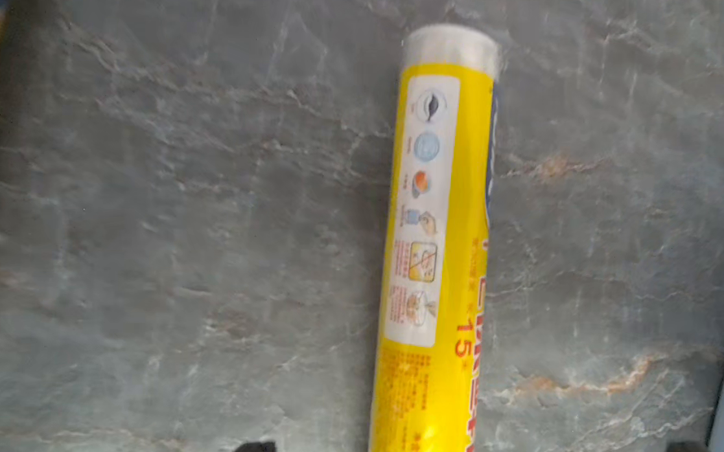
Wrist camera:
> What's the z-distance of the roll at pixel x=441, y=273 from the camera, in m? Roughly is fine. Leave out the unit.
0.15
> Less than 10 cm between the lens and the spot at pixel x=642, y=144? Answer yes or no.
No.
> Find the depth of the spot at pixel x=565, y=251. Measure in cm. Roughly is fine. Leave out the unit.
20
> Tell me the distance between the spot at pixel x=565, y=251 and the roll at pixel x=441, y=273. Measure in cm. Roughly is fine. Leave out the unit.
9
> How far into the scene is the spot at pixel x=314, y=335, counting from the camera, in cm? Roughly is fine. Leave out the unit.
18
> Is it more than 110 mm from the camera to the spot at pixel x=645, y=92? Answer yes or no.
Yes.
